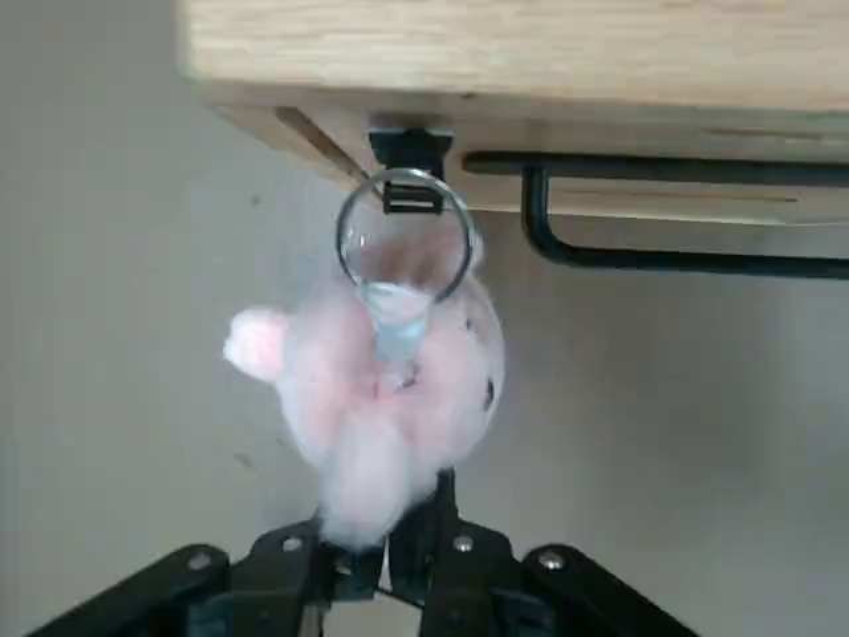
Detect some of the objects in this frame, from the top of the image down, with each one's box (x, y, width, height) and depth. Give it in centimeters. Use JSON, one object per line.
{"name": "black plastic clip", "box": [369, 129, 83, 85], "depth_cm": 12.4}
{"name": "black metal bar", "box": [464, 153, 385, 127], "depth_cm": 15.7}

